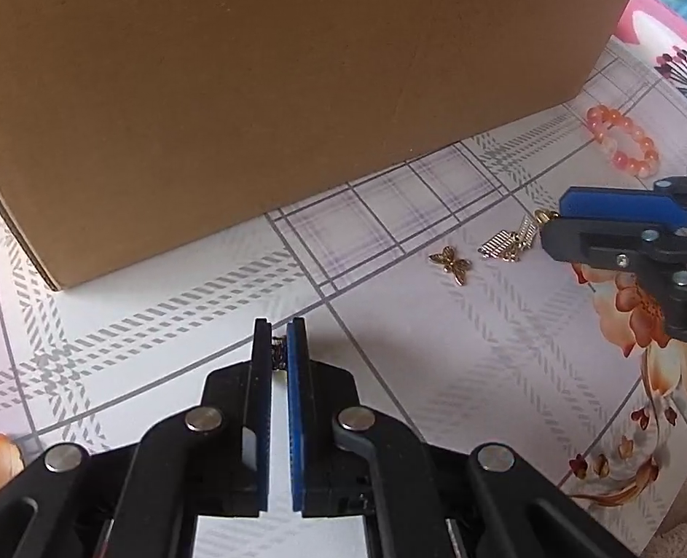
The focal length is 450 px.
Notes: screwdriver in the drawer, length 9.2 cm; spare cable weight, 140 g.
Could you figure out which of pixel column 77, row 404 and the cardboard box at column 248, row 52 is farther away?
pixel column 77, row 404
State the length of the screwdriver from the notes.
9.2 cm
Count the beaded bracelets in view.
There is one beaded bracelet.
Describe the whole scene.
Two black grippers with blue inner pads reach over a pale surface patterned with plaid lines and orange flowers. A large brown cardboard box stands at the back, with small gold-coloured trinkets and a pink and orange beaded bracelet lying nearby. The gripper at the bottom is holding something small between its jaws.
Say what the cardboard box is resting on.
The plaid and floral patterned surface.
